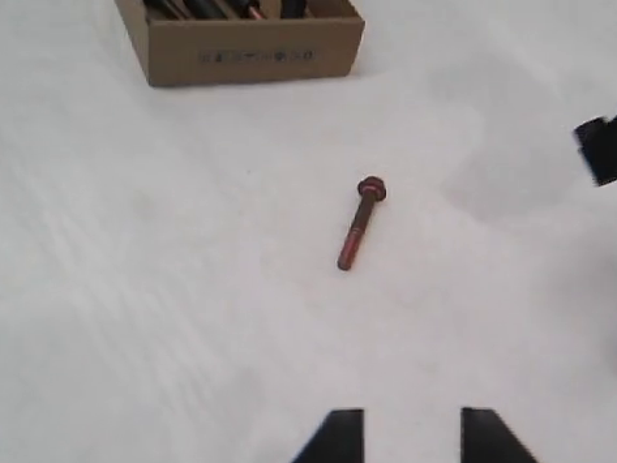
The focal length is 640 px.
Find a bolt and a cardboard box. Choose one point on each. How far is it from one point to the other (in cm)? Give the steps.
Bolt: at (359, 224), depth ≈ 41.3 cm
Cardboard box: at (240, 52), depth ≈ 43.5 cm
Offset in the image plane ≈ 14.2 cm
Depth offset = 43.5 − 41.3 = 2.2 cm
Total distance = √(offset in the image plane² + depth offset²) = √(14.2² + 2.2²) = 14.4 cm
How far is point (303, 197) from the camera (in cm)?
42.4
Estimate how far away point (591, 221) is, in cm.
50.3
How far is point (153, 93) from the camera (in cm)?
42.6
